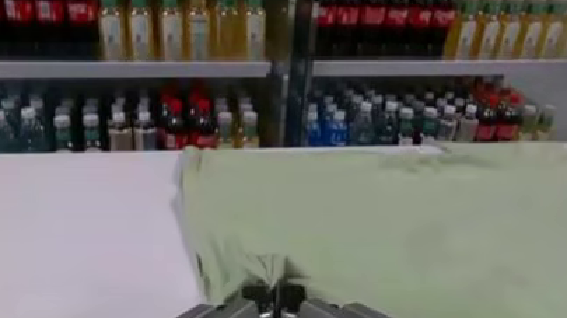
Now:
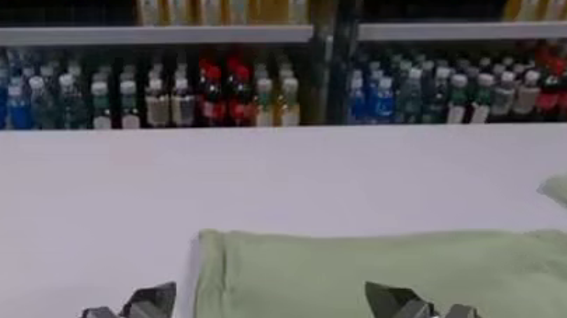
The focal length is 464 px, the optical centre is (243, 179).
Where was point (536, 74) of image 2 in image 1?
[475, 108]
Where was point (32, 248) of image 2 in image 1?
[9, 261]
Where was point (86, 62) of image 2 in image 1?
[47, 95]
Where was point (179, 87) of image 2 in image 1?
[142, 120]
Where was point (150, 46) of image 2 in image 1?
[113, 81]
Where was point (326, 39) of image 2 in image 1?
[283, 77]
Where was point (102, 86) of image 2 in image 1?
[65, 119]
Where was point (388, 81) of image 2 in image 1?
[342, 114]
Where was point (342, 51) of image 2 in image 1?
[298, 86]
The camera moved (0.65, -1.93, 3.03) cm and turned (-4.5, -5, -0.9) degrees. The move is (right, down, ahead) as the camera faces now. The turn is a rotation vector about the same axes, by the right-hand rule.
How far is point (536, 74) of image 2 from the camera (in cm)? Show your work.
Match in image 1: (475, 108)
Lens distortion: small
Without the rotation = (475, 108) rotated by (4.5, 5, 0.9) degrees = (534, 70)
Parallax in y = 70 - 74 = -4 px, too small to triangulate
Depth ~ 130.0 cm
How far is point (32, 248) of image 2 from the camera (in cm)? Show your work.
Match in image 1: (9, 261)
Lens distortion: small
Without the rotation = (9, 261) rotated by (4.5, 5, 0.9) degrees = (59, 218)
Parallax in y = 218 - 248 = -30 px
Pixels from centre = 218 - 179 = 39 px
Depth = (focal length * move down - pixels from centre * move ahead) / parallax = (464 * (-1.93) - 39 * 3.03) / (-30) = (-895.52 - 118.17) / (-30) = -1013.69 / (-30) = 33.8 cm
